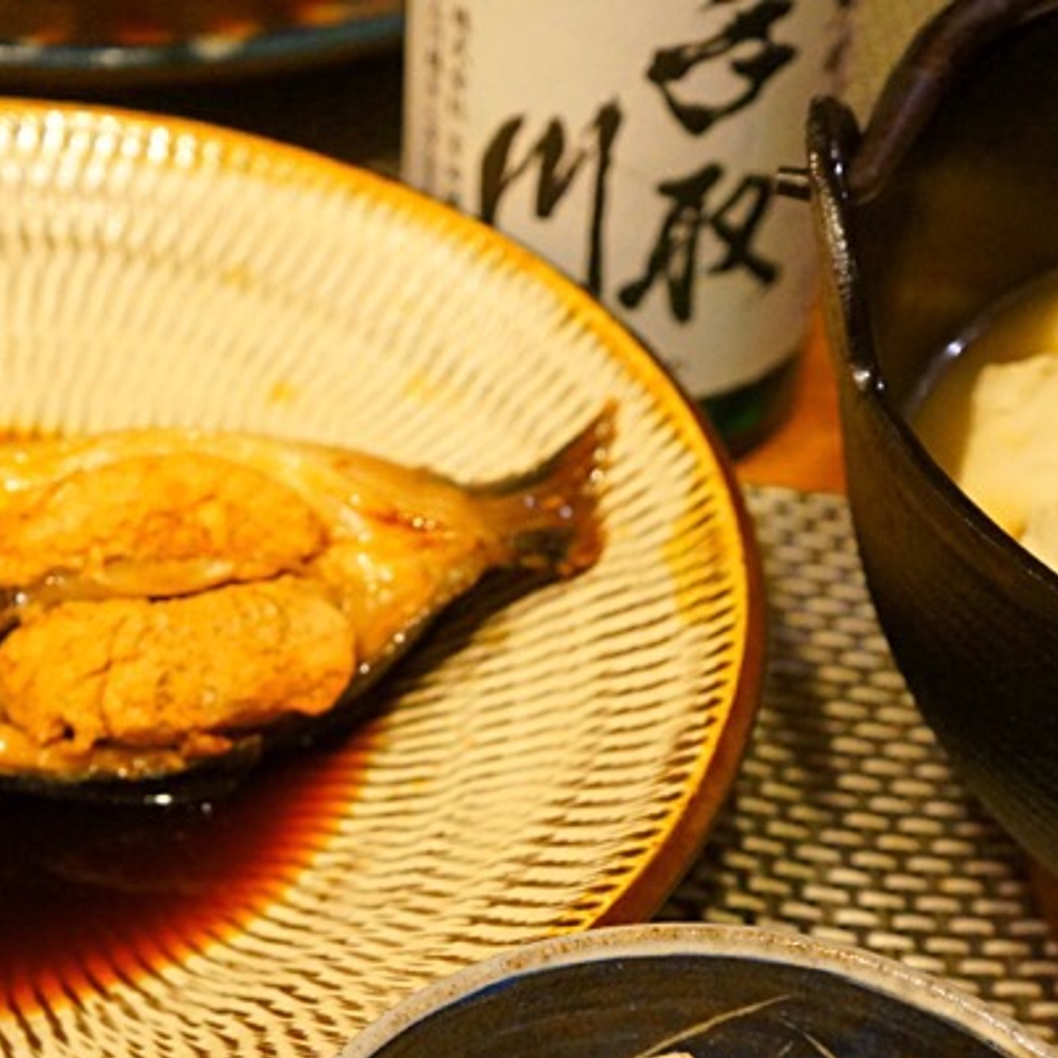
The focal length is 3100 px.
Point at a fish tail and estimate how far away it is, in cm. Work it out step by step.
Position in the image: (554, 503)
Opposite edges: (517, 564), (611, 403)
Apparent size = sqrt((611 - 517)**2 + (564 - 403)**2) = 186 px
Real size ~ 2.9 cm
Depth = focal length * real size / apparent size = 3100 * 2.9 / 186 = 48.3 cm
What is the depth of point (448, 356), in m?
0.51
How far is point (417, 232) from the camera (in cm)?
51.3
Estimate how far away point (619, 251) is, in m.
0.51
